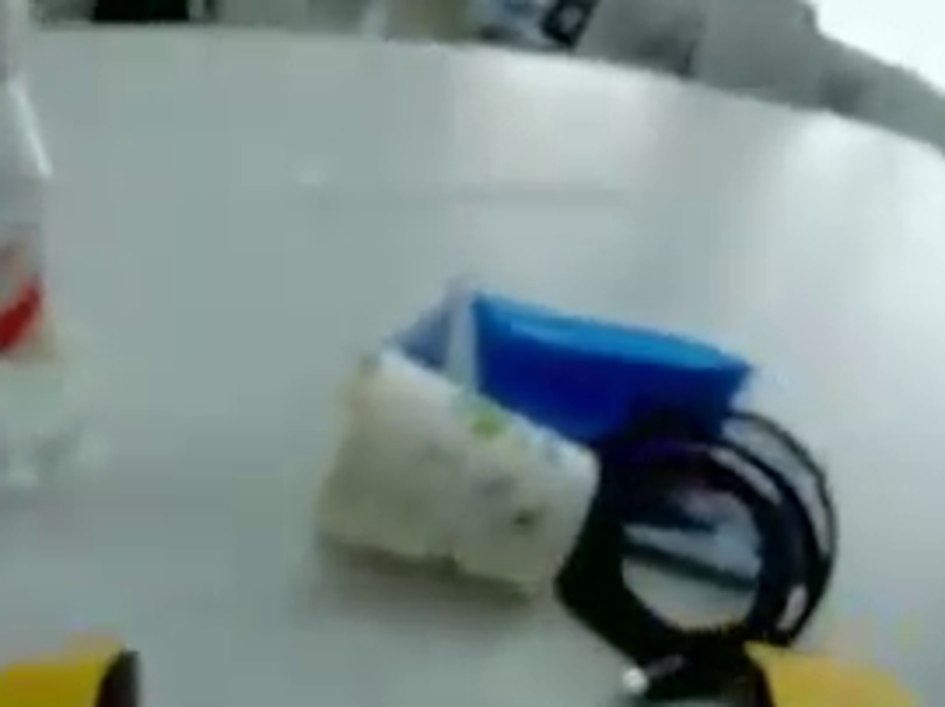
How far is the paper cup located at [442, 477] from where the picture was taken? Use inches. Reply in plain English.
The paper cup located at [442, 477] lies at roughly 8.7 in from the camera.

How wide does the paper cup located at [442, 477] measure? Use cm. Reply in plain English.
From the image, the width of the paper cup located at [442, 477] is estimated at 5.3 cm.

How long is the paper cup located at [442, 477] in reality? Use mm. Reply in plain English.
At full length, the paper cup located at [442, 477] measures close to 80 mm.

